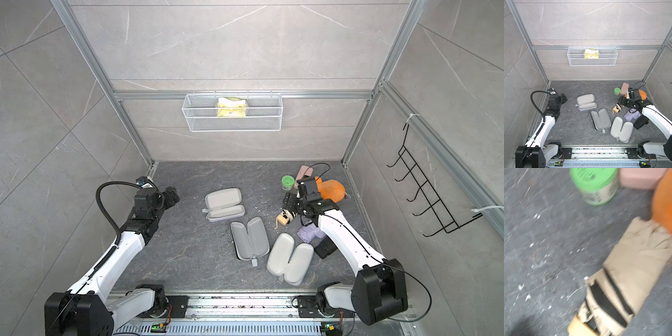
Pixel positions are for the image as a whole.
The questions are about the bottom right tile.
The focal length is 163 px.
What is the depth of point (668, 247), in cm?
19.4
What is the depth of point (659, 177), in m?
0.216
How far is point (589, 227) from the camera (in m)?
0.269
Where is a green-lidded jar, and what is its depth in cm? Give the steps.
Pixel: (595, 171)
Opposite edges: (569, 171), (618, 172)
Size in pixels = √((618 − 569)² + (172 − 171)²) = 49 px
Physical size ≈ 6.8 cm
Distance = focal length × physical size ÷ size in pixels = 163 × 6.8 ÷ 49 = 22.6 cm
